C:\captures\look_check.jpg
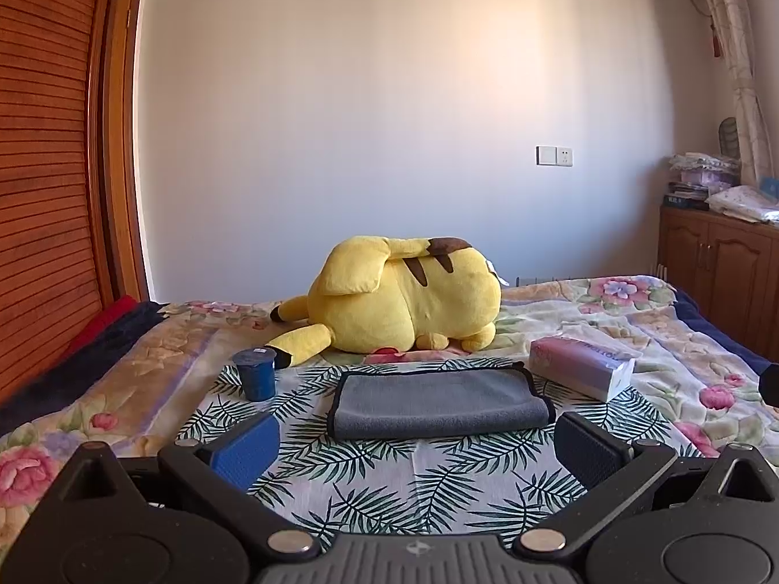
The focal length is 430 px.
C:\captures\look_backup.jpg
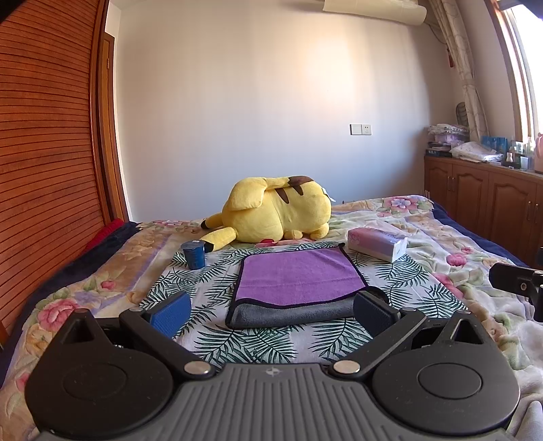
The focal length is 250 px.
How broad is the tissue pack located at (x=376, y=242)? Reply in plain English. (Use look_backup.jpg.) In reality, the tissue pack located at (x=376, y=242) is 7.7 cm wide.
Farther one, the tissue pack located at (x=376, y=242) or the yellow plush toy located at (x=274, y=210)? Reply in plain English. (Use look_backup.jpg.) Of the two, the tissue pack located at (x=376, y=242) and the yellow plush toy located at (x=274, y=210), the farther is the yellow plush toy.
